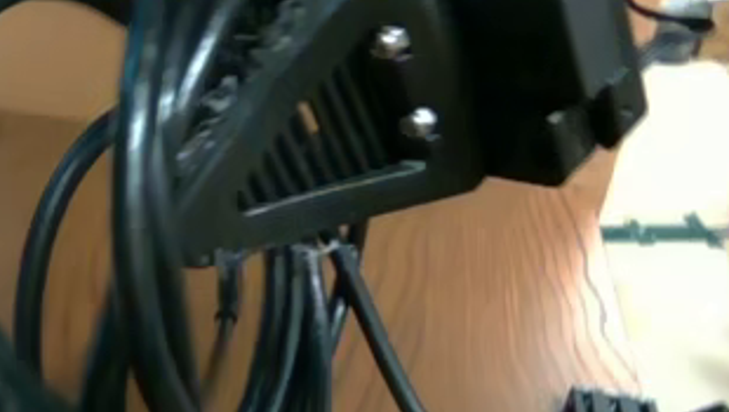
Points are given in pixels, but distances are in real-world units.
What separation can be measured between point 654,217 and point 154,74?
2.557m

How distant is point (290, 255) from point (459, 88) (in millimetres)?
55

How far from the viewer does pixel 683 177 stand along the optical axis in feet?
9.043

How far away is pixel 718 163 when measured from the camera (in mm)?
2869

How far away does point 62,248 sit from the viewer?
2.344 ft

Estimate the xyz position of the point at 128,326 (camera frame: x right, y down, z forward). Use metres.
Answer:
(-0.036, 0.018, 0.113)

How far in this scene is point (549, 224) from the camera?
856 millimetres

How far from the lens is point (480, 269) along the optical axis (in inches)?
30.24

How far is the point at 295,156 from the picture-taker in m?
0.169

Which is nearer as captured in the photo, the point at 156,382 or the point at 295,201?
the point at 156,382

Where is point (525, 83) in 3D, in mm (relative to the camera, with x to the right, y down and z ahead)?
(35, -27, 177)

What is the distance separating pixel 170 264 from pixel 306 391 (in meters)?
0.067

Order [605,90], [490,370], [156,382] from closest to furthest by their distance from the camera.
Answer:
1. [156,382]
2. [605,90]
3. [490,370]

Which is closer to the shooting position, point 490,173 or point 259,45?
point 259,45

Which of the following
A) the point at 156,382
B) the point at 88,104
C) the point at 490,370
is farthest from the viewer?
the point at 88,104

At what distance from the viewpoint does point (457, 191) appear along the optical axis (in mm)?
190

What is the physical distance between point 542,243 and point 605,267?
0.209ft

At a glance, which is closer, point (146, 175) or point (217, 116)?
point (146, 175)

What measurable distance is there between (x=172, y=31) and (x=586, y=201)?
2.668 feet

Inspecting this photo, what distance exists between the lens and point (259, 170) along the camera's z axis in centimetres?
16.4

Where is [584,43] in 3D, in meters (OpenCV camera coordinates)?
(0.045, -0.034, 0.168)

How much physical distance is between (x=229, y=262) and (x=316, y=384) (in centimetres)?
3.7

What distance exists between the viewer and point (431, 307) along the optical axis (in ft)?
2.336
